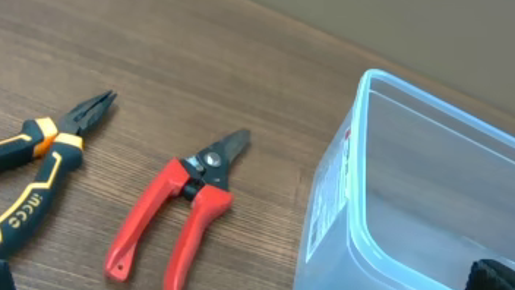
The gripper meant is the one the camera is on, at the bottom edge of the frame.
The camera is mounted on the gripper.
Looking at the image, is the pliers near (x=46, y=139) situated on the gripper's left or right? left
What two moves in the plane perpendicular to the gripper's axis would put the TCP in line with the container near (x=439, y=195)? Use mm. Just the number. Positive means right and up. (154, -149)
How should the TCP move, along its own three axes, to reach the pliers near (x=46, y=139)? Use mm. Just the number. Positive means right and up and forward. (-120, -68, 180)
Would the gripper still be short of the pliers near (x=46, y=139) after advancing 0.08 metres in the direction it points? Yes
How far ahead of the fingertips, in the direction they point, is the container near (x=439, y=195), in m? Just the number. 0.24
